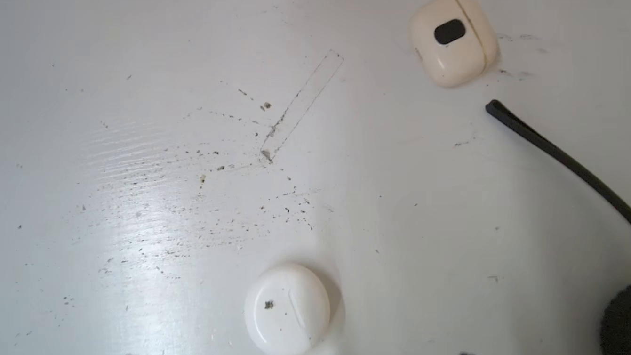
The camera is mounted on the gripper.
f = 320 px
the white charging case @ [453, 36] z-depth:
19.4 cm
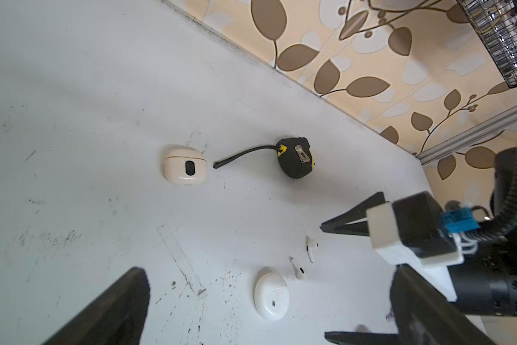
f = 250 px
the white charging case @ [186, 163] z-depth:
31.6 cm
